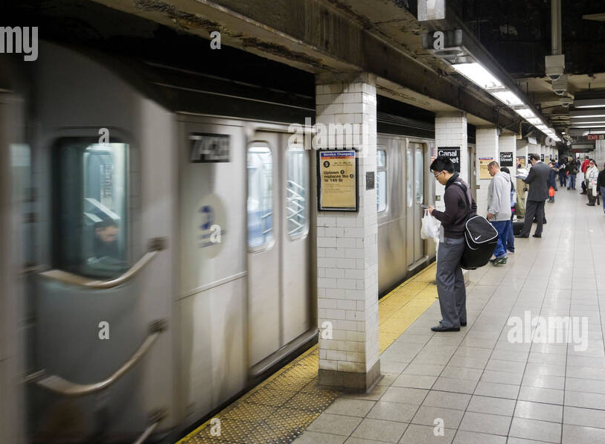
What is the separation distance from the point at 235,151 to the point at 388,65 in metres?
1.84

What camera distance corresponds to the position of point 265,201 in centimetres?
473

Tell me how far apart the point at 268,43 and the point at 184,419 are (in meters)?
2.37

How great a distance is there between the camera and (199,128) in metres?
3.78

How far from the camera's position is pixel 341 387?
4687mm

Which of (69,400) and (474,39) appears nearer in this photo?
(69,400)

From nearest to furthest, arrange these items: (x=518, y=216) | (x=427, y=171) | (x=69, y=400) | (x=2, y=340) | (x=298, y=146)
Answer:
(x=2, y=340) → (x=69, y=400) → (x=298, y=146) → (x=427, y=171) → (x=518, y=216)

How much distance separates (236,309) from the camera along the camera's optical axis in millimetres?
4329

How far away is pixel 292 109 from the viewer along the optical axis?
4935mm

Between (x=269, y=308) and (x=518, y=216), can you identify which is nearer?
(x=269, y=308)

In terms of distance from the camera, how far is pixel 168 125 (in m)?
3.50

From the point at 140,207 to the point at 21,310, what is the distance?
0.85 m

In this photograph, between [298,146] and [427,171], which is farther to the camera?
[427,171]

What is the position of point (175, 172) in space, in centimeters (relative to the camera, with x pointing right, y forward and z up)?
(-76, 359, 30)

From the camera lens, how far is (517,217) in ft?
49.4

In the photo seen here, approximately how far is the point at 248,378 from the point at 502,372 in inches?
81.6

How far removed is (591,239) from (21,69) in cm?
1218

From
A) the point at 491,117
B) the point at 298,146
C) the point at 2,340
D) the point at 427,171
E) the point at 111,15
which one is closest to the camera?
the point at 2,340

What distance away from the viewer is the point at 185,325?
376cm

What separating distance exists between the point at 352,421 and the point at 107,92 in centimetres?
265

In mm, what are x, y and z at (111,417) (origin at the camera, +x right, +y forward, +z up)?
(-1017, 3325, -1036)

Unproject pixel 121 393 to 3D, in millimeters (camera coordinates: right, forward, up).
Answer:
(-972, 3348, -915)

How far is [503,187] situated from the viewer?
919 centimetres
